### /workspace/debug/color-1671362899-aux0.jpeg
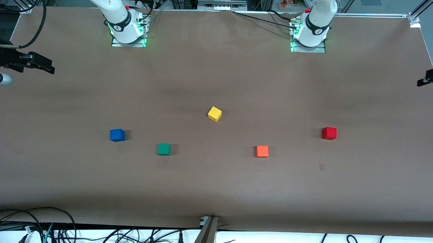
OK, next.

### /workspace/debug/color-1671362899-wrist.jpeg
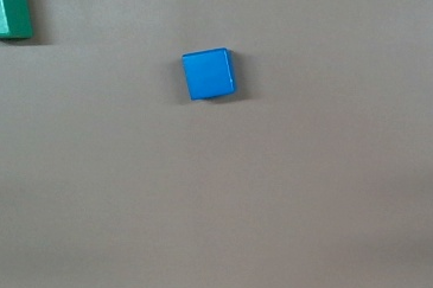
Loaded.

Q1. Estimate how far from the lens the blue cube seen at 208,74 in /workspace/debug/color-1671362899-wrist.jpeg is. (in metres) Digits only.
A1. 0.509

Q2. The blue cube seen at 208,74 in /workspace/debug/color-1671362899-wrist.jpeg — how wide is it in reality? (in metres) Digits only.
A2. 0.054

